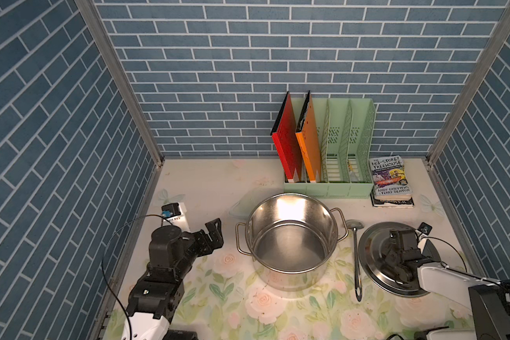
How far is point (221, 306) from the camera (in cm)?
84.2
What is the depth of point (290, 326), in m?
0.81
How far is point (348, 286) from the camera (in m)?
0.89
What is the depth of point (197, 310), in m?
0.83
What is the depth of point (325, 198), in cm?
108.4
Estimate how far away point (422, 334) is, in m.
0.67
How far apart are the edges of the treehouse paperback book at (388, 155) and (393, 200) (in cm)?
20.7
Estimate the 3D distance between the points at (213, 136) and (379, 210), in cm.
71.7
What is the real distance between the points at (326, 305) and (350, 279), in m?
0.11
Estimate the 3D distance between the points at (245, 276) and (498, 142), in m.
0.89
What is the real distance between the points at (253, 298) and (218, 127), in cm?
66.1
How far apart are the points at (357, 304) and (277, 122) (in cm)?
60.4
